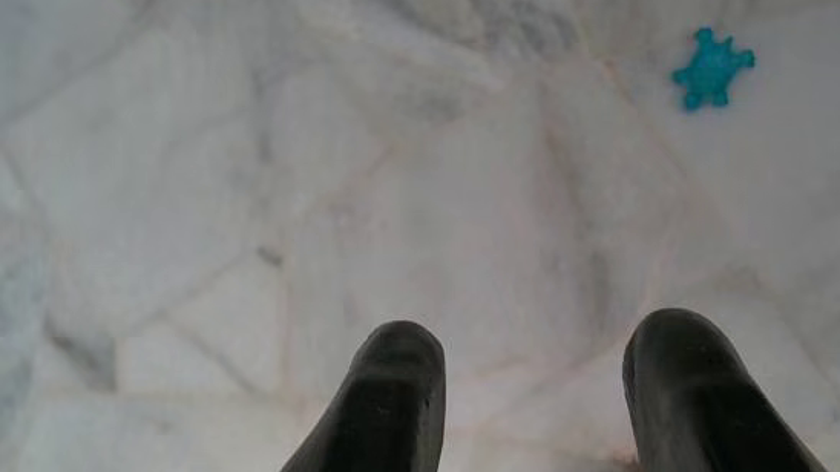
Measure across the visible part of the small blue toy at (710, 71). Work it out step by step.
Real span ≈ 8.8 cm
Endpoints: (687, 108), (732, 38)
Span in pixels = √((732 - 687)² + (108 - 38)²) = 83 px
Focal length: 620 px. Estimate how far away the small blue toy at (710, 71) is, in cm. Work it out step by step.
Distance from the camera = focal length · real span / span in pixels = 620 · 8.8 / 83 = 65.7 cm
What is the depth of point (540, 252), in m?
0.676
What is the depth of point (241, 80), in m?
0.738
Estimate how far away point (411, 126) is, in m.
0.707
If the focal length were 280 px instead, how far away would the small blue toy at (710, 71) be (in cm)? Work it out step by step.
Distance from the camera = focal length · real span / span in pixels = 280 · 8.8 / 83 = 29.7 cm
